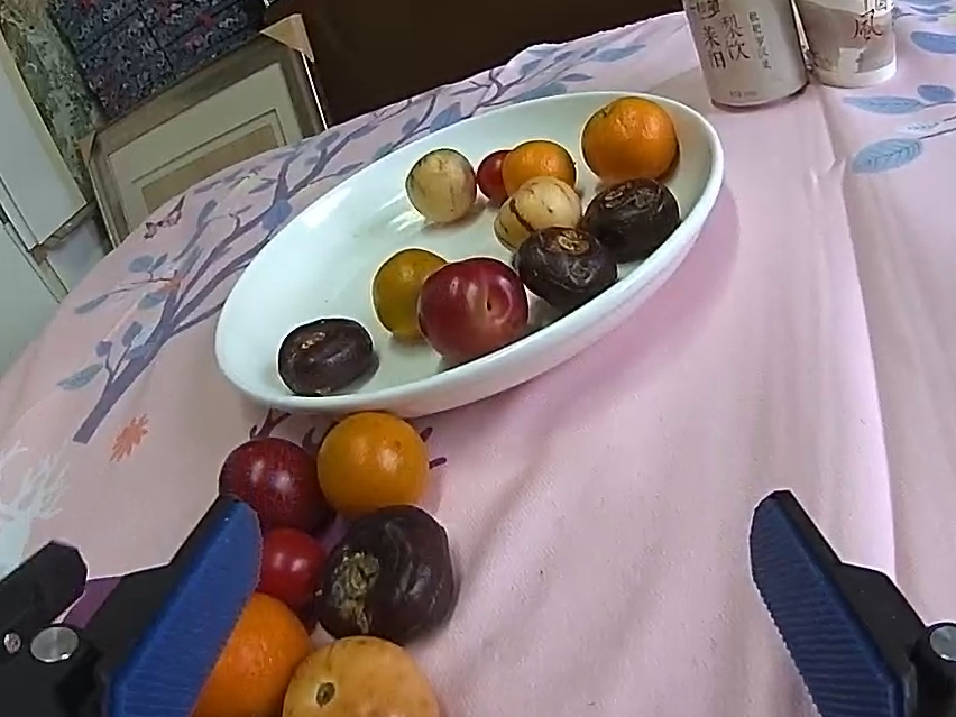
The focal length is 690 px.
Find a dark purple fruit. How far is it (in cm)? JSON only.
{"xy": [325, 357], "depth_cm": 27.7}
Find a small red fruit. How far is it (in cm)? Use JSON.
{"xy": [269, 474], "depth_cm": 22.1}
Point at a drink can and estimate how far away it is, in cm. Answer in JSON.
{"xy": [737, 2], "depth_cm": 34.2}
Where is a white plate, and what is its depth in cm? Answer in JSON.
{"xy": [313, 272], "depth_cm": 38.3}
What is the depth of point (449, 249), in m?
0.361
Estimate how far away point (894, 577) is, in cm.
14.2
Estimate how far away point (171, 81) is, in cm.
138.9
